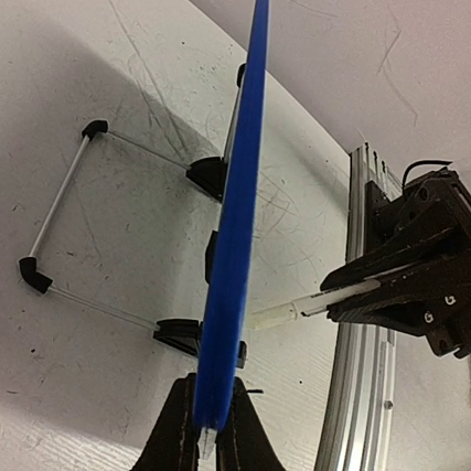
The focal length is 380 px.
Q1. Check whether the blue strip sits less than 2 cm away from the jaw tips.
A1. no

